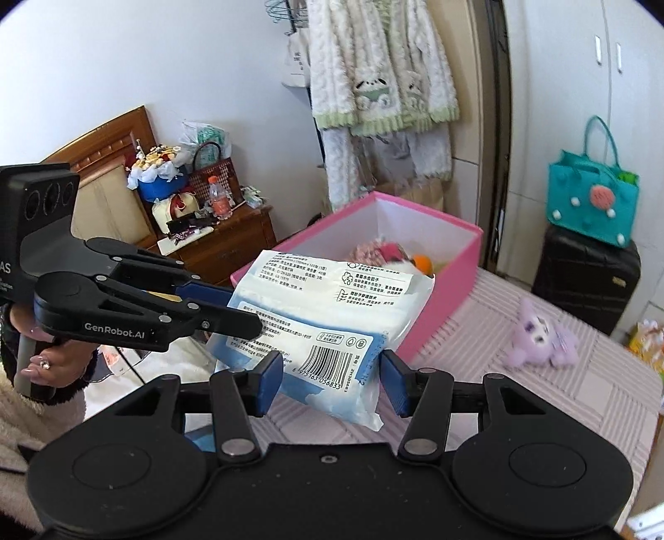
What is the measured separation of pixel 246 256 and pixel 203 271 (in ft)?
0.616

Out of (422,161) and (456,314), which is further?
(422,161)

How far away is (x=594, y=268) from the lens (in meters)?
0.658

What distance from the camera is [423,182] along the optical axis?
120.1 cm

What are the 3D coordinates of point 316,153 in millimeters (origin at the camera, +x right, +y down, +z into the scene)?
(-65, -735, 1563)

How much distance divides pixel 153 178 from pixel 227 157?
1.235 feet

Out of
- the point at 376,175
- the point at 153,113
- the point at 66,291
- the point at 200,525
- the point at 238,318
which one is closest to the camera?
the point at 200,525

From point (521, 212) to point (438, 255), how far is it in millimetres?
794

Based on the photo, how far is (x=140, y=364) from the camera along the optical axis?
74.3 cm

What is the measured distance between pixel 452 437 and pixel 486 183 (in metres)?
1.234

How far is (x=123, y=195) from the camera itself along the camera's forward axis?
997 millimetres

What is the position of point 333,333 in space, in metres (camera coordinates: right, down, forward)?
(0.003, 0.023, 0.160)

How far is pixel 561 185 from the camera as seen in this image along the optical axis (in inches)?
26.02

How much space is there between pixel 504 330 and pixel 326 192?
1.302m

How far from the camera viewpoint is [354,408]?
0.435ft

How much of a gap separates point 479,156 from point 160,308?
4.314ft

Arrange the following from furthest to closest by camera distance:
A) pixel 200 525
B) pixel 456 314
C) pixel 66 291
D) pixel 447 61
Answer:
pixel 447 61
pixel 456 314
pixel 66 291
pixel 200 525

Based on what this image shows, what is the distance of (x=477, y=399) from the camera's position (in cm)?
8.0

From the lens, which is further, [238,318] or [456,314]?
[456,314]

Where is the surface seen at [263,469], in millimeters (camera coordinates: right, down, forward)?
(-12, 34, 51)

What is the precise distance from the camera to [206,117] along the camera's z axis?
1.165 meters

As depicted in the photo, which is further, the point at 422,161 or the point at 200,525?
the point at 422,161

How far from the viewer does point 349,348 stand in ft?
0.491
